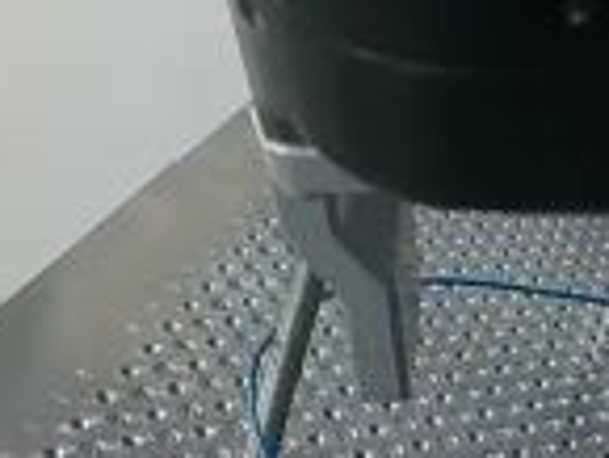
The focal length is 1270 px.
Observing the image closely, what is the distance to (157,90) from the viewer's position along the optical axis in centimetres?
148.3

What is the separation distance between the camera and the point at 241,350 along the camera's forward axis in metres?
0.565

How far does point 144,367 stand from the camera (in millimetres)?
540

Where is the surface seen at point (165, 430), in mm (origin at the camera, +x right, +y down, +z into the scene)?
(-53, 78, 508)

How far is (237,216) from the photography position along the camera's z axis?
2.193ft

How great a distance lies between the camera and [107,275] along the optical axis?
59.6cm

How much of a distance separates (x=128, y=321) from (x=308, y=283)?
6.34 inches

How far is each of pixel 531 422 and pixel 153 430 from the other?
167 mm

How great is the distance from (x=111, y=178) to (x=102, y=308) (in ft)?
3.284

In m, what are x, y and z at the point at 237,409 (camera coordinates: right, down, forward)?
(-0.027, 0.073, 0.527)

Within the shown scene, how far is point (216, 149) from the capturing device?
73.1 centimetres

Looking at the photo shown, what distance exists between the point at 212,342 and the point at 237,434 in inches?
2.54

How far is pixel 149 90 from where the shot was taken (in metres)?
1.487

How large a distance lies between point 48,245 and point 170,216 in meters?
1.006

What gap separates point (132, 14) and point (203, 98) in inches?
4.46

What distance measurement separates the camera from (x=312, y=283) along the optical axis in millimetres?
429

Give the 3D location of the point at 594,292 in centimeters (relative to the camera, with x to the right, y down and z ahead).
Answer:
(15.7, 3.4, 68.4)

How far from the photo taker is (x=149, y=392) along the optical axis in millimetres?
527
